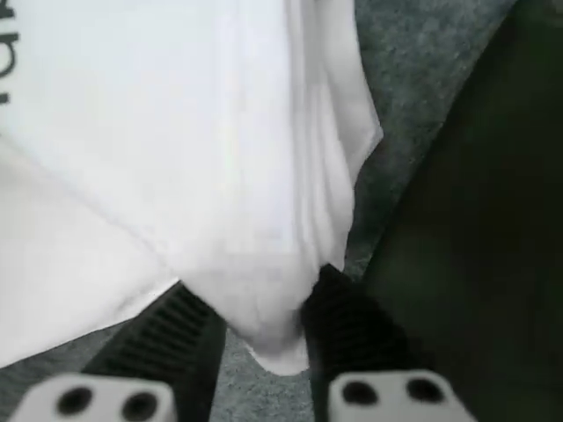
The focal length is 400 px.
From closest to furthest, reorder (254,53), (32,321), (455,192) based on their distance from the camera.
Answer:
(254,53), (455,192), (32,321)

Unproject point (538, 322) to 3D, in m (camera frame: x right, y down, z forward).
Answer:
(0.087, 0.039, 0.133)

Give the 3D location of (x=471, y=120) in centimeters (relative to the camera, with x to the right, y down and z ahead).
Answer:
(5.7, -2.5, 11.8)

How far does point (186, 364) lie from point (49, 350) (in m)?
0.142

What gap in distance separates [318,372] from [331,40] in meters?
0.086

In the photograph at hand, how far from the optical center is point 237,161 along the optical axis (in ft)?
0.360

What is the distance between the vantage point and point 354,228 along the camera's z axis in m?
0.151

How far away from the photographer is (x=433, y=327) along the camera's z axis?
0.468 feet

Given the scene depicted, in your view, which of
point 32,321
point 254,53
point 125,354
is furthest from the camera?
point 32,321

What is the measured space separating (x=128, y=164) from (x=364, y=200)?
0.081m

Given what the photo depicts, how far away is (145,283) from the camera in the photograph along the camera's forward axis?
0.155m

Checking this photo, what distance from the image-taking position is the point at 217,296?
112 millimetres

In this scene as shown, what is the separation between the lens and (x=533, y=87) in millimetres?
108

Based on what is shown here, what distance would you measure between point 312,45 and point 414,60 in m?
0.035

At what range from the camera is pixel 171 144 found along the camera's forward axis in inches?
4.53

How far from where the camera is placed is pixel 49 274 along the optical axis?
0.510 feet

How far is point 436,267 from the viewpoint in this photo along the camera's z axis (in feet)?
0.444

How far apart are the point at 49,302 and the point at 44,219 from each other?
0.038 metres

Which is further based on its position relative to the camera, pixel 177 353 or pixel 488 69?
pixel 488 69

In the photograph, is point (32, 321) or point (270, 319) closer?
point (270, 319)

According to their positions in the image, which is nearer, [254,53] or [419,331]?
[254,53]

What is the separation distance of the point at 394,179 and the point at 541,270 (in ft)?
0.176

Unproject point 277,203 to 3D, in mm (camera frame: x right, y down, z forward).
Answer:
(0, -1, 108)
